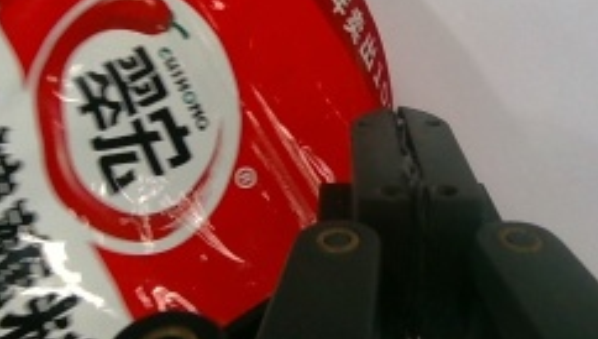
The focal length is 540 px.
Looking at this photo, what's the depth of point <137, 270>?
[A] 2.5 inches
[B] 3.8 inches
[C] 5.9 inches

C

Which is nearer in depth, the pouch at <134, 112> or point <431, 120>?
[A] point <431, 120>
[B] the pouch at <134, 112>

A

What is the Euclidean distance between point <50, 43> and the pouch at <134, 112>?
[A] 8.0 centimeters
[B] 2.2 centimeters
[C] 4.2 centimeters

C

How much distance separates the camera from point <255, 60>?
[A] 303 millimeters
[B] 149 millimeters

B

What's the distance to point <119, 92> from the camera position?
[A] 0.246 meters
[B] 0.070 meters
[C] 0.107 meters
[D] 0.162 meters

D

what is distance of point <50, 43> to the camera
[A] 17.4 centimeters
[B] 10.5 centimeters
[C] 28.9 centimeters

A

